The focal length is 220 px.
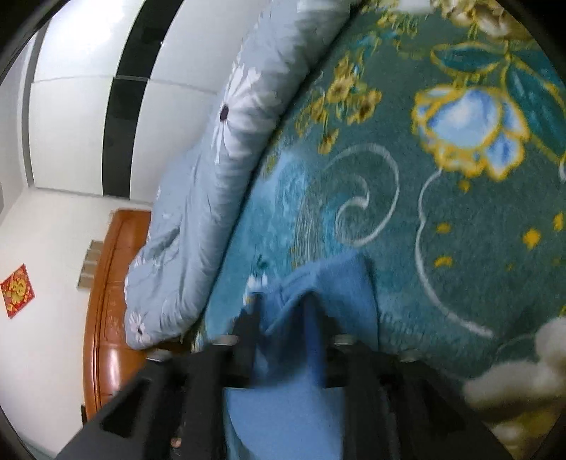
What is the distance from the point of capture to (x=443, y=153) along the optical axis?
0.312ft

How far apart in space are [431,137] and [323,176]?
11.3 cm

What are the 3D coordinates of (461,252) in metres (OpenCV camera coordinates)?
(0.094, 0.005, 0.085)

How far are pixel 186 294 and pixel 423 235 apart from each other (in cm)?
63.8

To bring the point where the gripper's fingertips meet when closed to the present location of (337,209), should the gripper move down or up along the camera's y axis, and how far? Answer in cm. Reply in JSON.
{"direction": "up", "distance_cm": 6.5}

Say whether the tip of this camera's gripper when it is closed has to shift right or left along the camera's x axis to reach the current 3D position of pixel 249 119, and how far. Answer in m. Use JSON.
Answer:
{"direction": "left", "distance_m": 0.048}

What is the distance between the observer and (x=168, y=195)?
1015mm

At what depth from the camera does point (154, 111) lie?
1.12 m

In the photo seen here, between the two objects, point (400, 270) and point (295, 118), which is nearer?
point (400, 270)

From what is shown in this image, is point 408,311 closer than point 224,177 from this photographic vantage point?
Yes

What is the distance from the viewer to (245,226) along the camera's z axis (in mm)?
376

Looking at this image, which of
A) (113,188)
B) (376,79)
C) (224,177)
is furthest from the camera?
(113,188)

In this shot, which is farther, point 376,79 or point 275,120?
point 275,120

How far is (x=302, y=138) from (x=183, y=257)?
54.8 cm

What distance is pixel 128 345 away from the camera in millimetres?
755

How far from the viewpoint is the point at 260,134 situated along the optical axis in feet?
0.97

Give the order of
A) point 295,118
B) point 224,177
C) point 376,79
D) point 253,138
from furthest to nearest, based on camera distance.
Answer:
point 224,177 → point 253,138 → point 295,118 → point 376,79

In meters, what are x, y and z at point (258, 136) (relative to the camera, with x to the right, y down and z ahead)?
(-0.037, -0.161, 0.296)

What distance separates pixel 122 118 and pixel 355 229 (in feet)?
5.75

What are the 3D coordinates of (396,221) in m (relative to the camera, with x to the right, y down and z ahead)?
(0.074, -0.014, 0.126)

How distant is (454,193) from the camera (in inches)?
3.54

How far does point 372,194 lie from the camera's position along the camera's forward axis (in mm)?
146

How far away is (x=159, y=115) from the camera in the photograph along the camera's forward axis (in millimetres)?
1163

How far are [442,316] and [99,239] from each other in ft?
6.16

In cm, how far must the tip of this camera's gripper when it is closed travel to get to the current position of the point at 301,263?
9.1

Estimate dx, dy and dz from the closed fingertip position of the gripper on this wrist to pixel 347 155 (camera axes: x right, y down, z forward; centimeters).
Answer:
(5.6, -11.2, 4.3)

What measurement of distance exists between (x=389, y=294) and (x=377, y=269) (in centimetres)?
1.9
